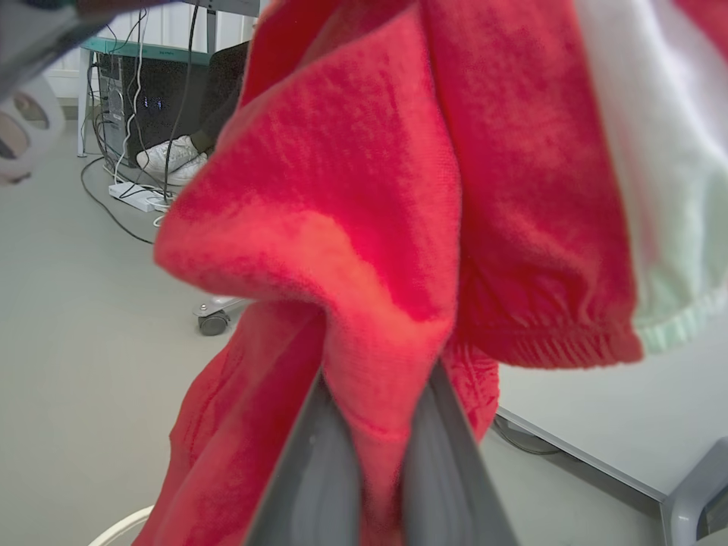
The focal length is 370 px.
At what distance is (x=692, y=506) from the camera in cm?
55.4

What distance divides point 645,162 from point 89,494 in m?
0.725

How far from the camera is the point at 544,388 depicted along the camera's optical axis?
64.6 centimetres

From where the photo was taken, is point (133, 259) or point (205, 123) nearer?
point (133, 259)

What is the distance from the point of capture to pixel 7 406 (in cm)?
62.8

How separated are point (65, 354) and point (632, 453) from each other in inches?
41.83

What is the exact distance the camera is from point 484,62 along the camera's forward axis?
0.211ft

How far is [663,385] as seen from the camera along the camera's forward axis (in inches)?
21.09

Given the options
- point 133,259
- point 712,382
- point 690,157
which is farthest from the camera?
point 133,259

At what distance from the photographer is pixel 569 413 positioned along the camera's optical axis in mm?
634

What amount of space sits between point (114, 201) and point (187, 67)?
2.234ft

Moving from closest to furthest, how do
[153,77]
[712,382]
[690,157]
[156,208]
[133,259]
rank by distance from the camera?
[690,157]
[712,382]
[133,259]
[156,208]
[153,77]

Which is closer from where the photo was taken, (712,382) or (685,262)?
(685,262)

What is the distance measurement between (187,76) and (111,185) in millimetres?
573

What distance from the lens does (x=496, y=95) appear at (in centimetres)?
6.6

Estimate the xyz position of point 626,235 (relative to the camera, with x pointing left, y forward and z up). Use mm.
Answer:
(-51, 69, 7)

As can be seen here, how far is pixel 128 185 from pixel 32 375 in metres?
0.984

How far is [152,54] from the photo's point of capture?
4.801ft

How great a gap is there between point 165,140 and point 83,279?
92.9 cm

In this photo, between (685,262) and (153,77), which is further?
(153,77)

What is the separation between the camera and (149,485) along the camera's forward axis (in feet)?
1.823

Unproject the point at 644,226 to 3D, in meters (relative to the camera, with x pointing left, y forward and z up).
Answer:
(-0.053, 0.067, 0.009)

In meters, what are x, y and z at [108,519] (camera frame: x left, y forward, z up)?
(0.348, 0.508, -0.335)
